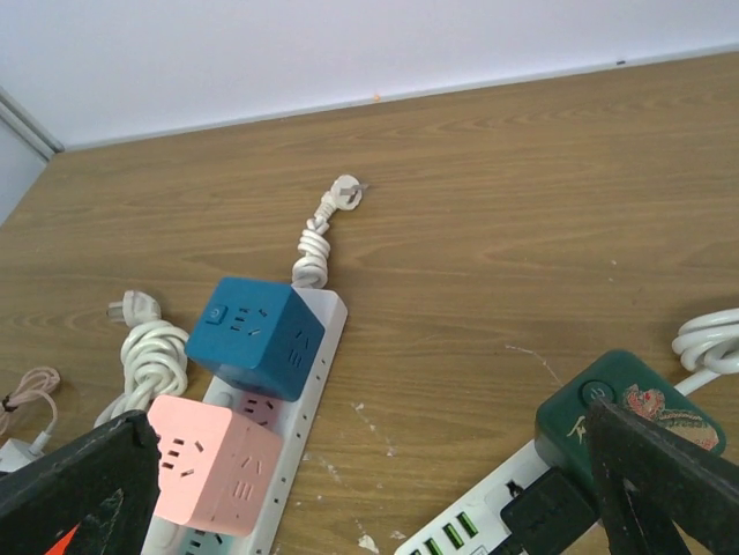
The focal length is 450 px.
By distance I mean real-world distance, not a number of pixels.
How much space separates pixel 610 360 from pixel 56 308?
52.5cm

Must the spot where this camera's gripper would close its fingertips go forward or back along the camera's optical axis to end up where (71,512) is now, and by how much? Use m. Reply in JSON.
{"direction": "back", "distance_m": 0.027}

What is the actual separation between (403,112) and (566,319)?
0.982 ft

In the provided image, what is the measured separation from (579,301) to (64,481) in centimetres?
32.1

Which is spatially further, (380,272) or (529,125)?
(529,125)

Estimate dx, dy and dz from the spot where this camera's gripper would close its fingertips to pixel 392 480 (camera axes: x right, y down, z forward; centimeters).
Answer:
(1.3, 9.6, 19.4)

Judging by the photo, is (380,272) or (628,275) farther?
(380,272)

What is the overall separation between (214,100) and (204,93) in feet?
0.045

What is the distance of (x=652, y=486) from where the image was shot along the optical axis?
2.85 inches

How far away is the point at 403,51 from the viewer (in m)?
0.498

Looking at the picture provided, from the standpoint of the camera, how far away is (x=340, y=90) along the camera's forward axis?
0.552 meters

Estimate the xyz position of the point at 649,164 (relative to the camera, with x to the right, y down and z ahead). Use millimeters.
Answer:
(231, -95, 371)

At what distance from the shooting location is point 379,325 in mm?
357

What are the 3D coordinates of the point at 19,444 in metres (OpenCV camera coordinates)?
(-0.287, 0.134, 0.364)

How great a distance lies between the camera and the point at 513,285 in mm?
344

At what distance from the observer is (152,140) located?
62.4 centimetres

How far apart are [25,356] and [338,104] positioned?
0.439 metres

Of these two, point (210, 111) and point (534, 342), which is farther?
point (210, 111)

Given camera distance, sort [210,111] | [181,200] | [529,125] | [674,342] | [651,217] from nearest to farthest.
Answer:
[674,342]
[651,217]
[529,125]
[181,200]
[210,111]

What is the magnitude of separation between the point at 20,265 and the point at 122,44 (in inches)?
11.66

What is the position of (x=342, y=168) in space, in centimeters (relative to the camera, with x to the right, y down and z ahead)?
(-3.0, -11.7, 47.6)

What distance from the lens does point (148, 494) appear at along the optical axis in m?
0.090

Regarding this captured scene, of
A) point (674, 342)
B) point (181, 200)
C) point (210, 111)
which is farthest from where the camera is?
point (210, 111)

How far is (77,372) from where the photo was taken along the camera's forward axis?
0.418m

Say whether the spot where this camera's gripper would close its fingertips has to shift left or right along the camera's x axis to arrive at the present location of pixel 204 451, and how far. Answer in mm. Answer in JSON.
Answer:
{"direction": "left", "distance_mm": 88}

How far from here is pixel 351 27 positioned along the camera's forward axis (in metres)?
0.483

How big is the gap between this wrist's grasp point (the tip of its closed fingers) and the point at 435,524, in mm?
181
